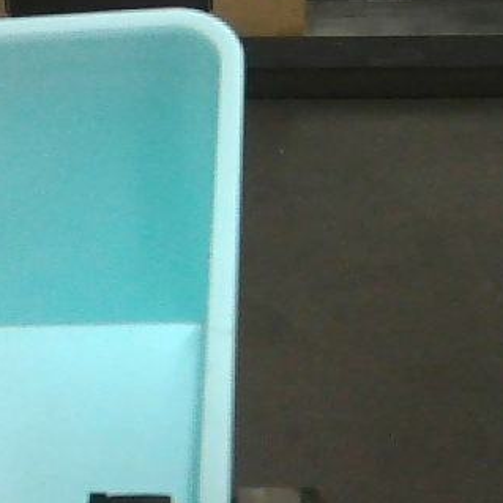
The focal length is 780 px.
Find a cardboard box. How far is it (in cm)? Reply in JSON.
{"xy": [257, 7], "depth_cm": 91.9}
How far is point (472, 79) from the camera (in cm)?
94.0
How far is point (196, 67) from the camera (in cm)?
19.3
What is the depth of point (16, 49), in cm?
20.0
